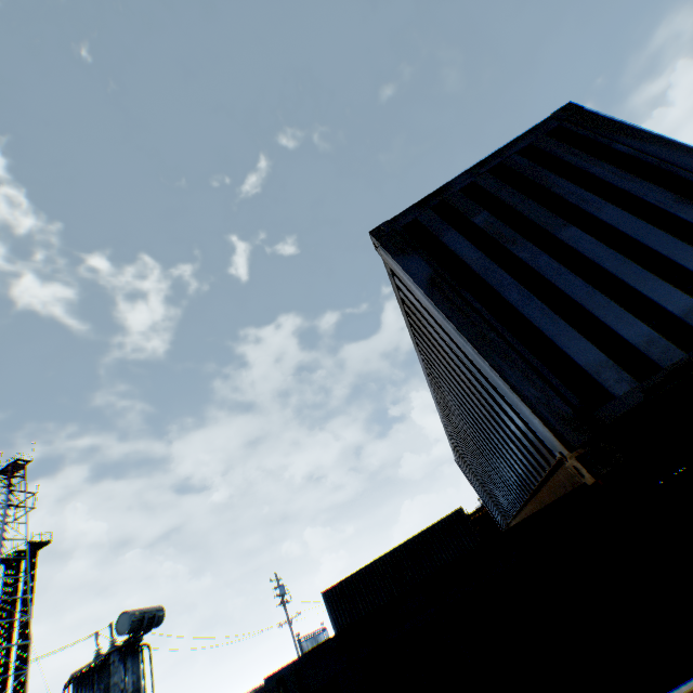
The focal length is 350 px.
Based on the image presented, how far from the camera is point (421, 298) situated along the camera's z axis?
3.40 metres

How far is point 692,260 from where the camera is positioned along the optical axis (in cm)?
256

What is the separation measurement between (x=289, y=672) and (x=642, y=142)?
5206mm

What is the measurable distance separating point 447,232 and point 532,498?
349 centimetres

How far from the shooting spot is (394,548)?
1003 inches

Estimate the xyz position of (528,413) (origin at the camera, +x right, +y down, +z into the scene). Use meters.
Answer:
(1.31, 0.48, 2.49)

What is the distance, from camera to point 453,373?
4.39 meters

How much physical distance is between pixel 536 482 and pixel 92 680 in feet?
59.8

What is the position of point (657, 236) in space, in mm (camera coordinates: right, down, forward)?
(2462, -869, 2740)

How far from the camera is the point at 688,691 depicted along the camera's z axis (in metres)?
1.51

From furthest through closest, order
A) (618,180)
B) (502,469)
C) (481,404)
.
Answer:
(502,469), (481,404), (618,180)

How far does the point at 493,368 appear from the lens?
8.71ft

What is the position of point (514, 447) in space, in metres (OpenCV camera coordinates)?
(1.81, 1.09, 3.72)

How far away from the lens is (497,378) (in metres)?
2.69

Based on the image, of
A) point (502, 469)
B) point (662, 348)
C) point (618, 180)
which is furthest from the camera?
point (502, 469)

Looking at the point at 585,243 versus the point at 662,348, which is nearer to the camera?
the point at 662,348

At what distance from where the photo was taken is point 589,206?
3.08m

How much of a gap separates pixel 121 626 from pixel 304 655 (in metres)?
16.8

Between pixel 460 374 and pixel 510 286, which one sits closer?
pixel 510 286

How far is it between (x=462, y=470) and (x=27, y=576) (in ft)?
160

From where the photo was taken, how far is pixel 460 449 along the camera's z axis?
9.45m

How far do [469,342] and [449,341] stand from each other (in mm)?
797

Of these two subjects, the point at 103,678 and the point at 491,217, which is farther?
the point at 103,678
